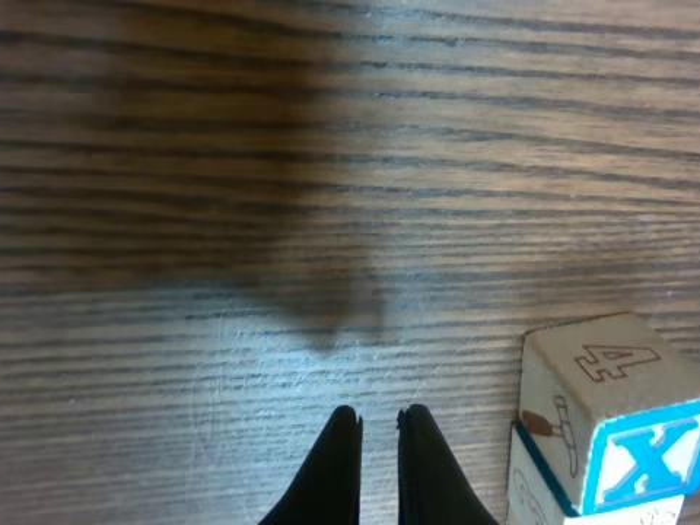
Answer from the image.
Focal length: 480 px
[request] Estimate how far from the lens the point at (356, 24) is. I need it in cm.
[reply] 7.9 cm
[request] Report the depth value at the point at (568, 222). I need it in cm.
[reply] 10.1 cm
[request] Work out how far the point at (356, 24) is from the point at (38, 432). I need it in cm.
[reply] 10.8 cm
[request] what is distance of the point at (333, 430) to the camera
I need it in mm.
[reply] 81 mm
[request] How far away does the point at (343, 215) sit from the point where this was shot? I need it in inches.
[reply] 3.7 in
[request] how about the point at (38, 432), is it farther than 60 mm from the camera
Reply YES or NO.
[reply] YES
